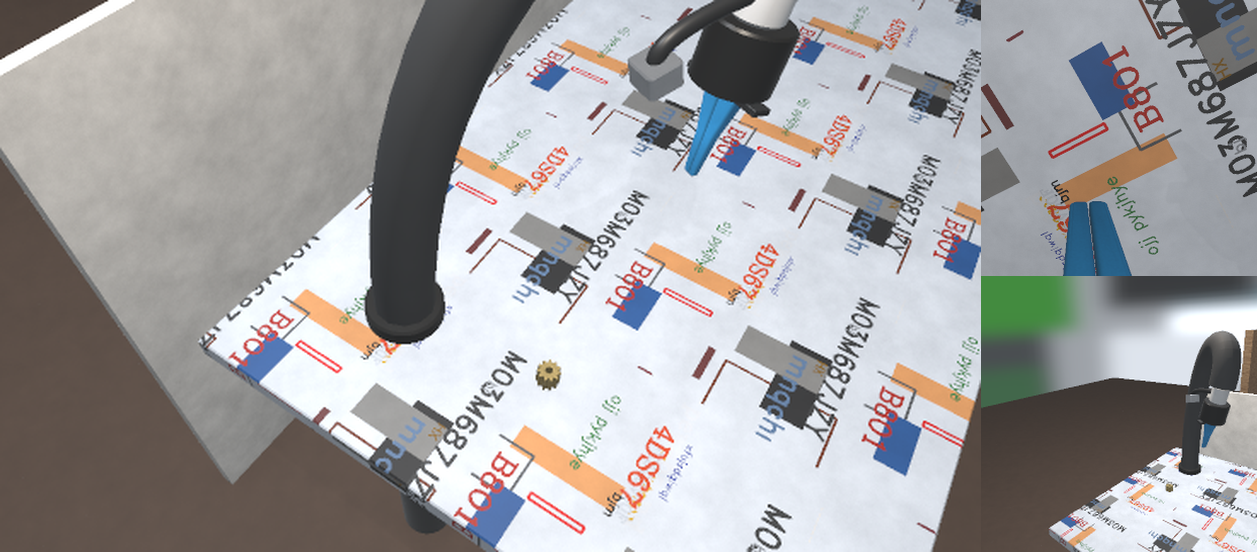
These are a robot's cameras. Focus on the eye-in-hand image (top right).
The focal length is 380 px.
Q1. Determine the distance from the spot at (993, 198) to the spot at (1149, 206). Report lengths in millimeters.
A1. 153 mm

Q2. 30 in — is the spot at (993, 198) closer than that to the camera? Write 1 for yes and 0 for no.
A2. 1

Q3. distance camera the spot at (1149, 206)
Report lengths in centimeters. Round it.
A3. 38 cm

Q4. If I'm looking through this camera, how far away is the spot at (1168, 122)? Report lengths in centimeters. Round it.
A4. 36 cm

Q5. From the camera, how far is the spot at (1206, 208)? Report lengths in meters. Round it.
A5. 0.39 m

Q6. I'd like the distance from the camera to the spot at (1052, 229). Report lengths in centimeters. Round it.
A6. 39 cm

